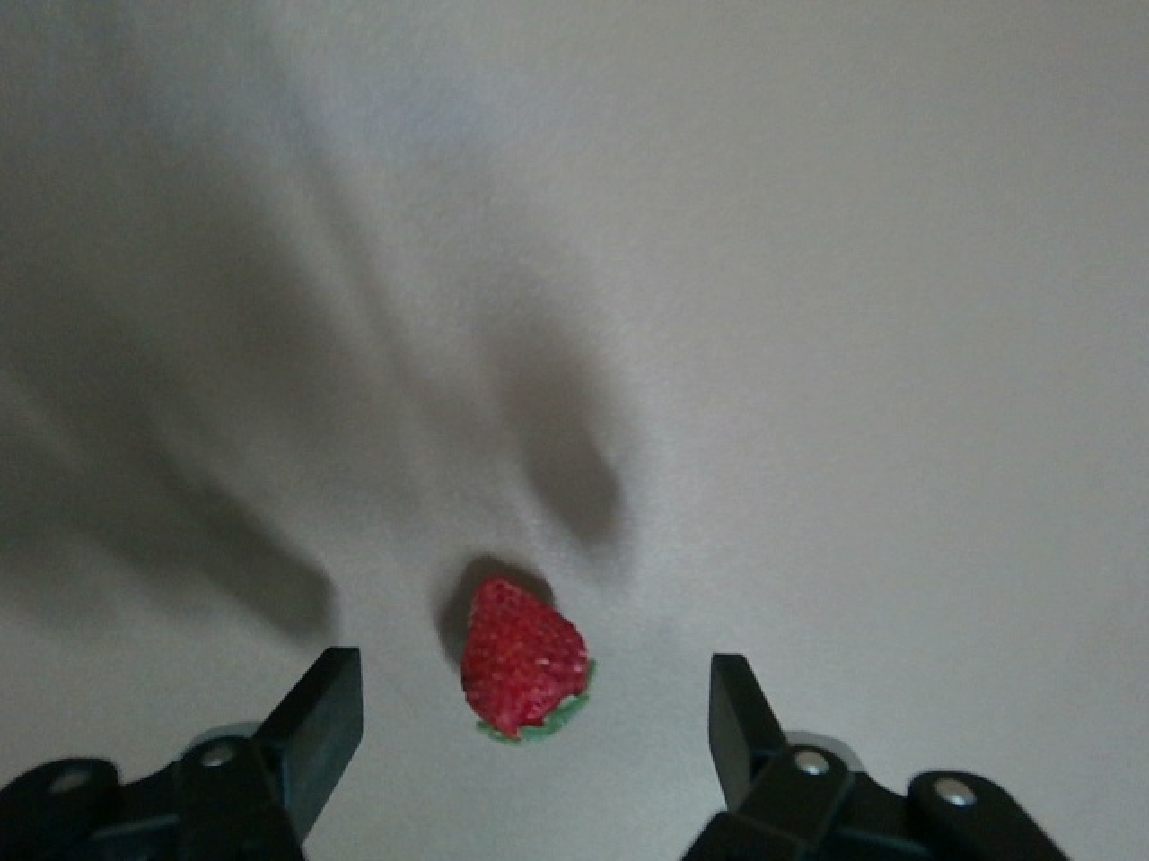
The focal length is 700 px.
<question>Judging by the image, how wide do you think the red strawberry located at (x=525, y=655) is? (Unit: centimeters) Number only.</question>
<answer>3.2</answer>
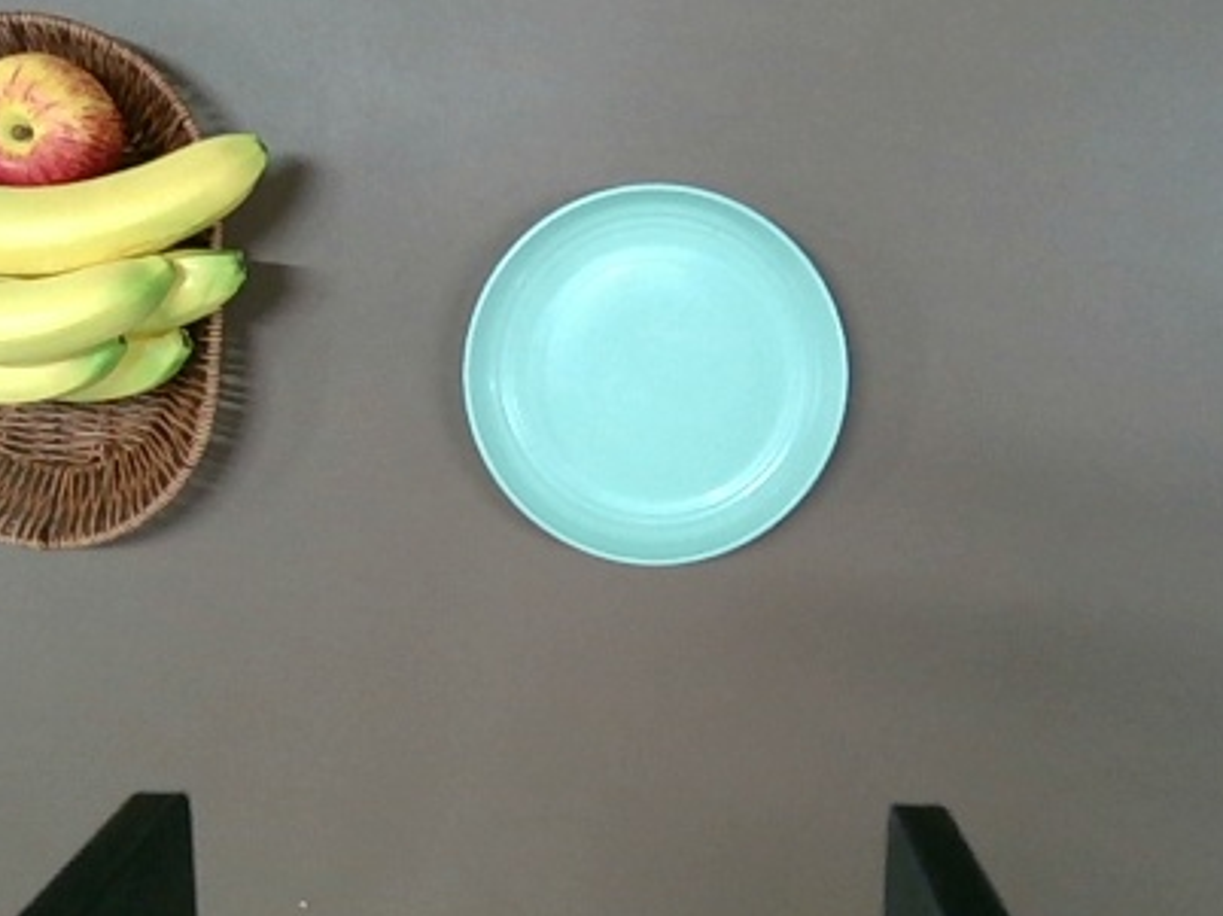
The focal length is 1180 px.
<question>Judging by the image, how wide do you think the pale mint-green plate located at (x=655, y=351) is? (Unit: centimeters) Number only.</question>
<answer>19.9</answer>
